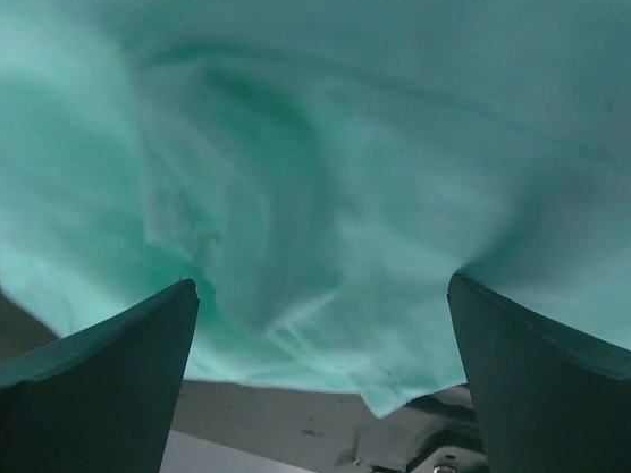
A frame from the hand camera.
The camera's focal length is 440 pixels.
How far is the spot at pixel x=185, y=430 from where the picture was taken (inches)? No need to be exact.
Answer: About 12 in.
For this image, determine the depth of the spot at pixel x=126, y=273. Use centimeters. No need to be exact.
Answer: About 18 cm.
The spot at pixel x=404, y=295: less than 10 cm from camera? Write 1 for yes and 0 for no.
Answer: 0
